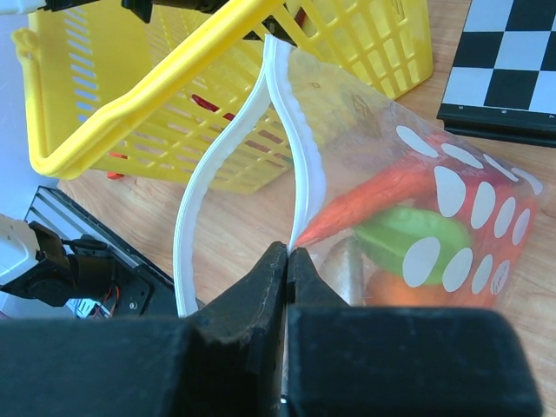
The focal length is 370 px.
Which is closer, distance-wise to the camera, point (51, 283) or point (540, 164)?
point (540, 164)

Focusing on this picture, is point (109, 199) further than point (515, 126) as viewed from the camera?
Yes

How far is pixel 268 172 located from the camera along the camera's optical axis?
0.432 meters

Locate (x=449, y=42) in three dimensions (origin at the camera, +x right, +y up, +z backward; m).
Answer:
(0.180, 0.174, -0.375)

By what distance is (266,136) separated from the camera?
0.358 m

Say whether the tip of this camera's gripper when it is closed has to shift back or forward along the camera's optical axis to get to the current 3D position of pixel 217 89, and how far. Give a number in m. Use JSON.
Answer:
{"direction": "forward", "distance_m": 0.120}

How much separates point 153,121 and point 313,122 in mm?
168

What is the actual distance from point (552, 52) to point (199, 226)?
1.404 feet

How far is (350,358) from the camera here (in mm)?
31

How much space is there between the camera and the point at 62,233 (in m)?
0.688

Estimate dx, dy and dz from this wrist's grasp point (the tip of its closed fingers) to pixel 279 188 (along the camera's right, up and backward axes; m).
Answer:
(-0.002, 0.041, -0.305)

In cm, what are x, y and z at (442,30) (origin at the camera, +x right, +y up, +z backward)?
(17.5, 18.9, -38.2)

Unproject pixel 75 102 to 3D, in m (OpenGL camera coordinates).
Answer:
(-0.173, 0.090, -0.328)

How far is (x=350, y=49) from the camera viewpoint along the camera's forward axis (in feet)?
0.926

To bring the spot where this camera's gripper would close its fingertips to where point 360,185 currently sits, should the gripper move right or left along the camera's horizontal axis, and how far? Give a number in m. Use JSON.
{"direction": "right", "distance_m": 0.030}

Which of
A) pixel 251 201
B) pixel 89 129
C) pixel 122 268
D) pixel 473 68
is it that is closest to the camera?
pixel 89 129

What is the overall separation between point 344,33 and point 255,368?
0.261 m

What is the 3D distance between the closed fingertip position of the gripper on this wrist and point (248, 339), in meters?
0.092

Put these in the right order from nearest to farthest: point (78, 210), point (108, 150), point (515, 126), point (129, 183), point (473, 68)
1. point (108, 150)
2. point (515, 126)
3. point (473, 68)
4. point (129, 183)
5. point (78, 210)

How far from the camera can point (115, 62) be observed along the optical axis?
40.1cm

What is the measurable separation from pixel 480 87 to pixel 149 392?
36.2cm

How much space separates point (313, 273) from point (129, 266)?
1.691 ft

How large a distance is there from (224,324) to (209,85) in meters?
0.218

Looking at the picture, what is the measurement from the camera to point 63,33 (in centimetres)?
36.3

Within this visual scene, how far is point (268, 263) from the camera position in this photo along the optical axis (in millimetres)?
120

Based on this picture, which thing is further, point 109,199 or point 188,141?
point 109,199

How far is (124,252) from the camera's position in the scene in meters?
0.584
